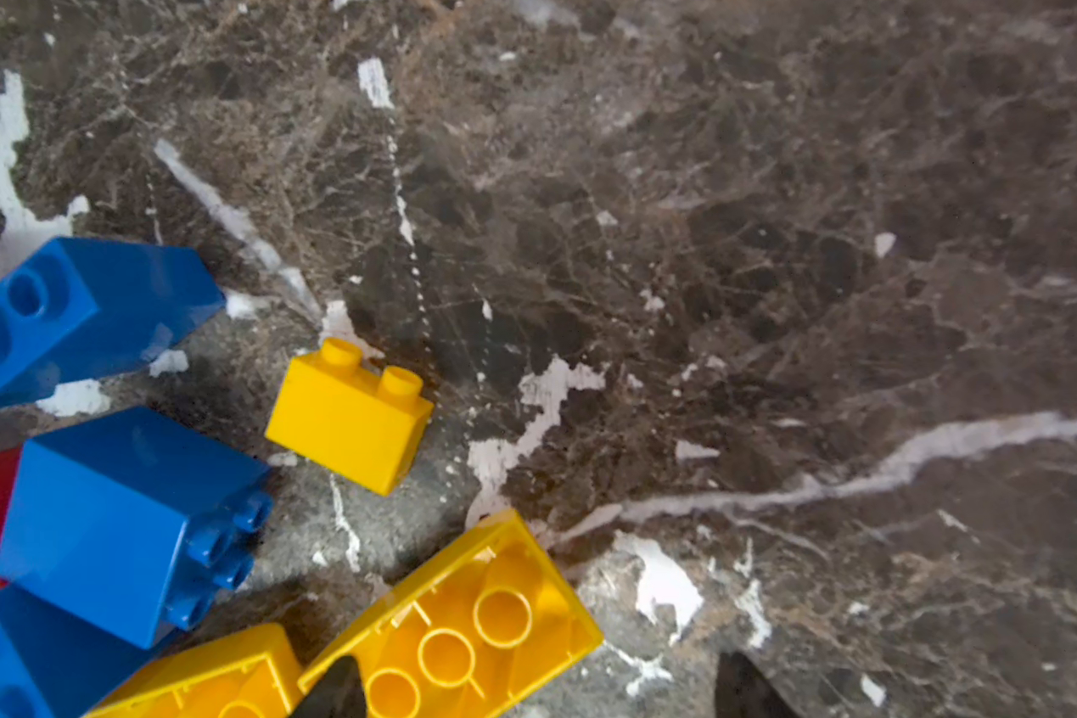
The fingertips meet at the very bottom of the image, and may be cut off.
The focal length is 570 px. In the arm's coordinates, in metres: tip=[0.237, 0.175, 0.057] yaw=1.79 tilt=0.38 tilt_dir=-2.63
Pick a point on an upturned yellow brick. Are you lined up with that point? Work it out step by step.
Upturned yellow brick: at (477, 646)
Where the gripper would land: (554, 592)
Offset right in the image ≈ -0.017 m
Offset up in the image ≈ -0.013 m
Image right, in the arm's axes = (cos(yaw), sin(yaw)) = (cos(1.79), sin(1.79)) = (-0.217, 0.976)
Image up, in the arm's axes = (-sin(yaw), cos(yaw)) = (-0.976, -0.217)
Move = offset right × image right + offset up × image up = -0.017 × (-0.217, 0.976) + (-0.013) × (-0.976, -0.217) = (0.016, -0.014) m
Target = tip + move = (0.237, 0.175) + (0.016, -0.014) = (0.253, 0.161) m
Distance to move = √(0.016² + (-0.014)²) = 0.021 m
Lined up (within 0.02 m)? 0.021 ≥ 0.02, so no
